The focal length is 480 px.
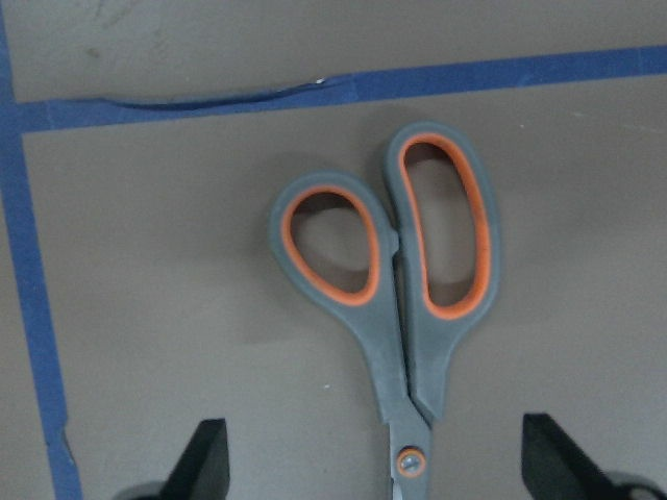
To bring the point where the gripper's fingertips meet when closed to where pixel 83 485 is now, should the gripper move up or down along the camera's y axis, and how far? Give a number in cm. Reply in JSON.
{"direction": "down", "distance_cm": 3.0}

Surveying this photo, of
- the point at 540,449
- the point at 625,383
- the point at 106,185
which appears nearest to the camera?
the point at 540,449

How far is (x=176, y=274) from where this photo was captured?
0.172m

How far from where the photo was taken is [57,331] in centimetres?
17.2

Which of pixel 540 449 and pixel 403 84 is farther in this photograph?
pixel 403 84

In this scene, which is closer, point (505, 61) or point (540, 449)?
point (540, 449)

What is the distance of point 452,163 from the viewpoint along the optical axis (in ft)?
0.564

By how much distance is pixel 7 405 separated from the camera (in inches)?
6.85

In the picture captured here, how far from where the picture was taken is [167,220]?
6.66 inches

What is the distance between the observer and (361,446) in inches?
7.22

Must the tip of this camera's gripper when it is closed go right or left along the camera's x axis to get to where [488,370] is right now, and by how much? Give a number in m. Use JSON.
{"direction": "right", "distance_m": 0.046}

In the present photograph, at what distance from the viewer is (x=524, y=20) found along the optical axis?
168 mm

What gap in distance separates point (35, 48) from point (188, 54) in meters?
0.050

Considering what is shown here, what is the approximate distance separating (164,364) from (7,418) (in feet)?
0.198

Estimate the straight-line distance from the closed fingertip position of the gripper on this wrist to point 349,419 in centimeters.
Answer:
2.3

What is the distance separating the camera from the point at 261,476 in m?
0.183

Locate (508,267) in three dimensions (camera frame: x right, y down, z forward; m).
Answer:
(0.064, 0.006, 0.179)

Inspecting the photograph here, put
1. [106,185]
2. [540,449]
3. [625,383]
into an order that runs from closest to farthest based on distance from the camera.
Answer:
1. [540,449]
2. [106,185]
3. [625,383]

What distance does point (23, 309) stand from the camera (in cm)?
17.0

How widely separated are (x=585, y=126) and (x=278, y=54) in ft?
0.366

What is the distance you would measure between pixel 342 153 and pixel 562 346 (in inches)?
4.33

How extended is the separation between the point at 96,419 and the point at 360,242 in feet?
0.381

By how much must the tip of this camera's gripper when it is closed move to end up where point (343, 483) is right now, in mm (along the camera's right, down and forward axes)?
(-9, 31, 24)

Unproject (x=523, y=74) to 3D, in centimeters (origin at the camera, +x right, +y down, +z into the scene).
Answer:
(6.6, -6.3, 17.0)

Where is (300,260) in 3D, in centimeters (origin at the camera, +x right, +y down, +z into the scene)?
(-1.2, 0.3, 16.8)

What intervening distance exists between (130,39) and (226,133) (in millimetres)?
44
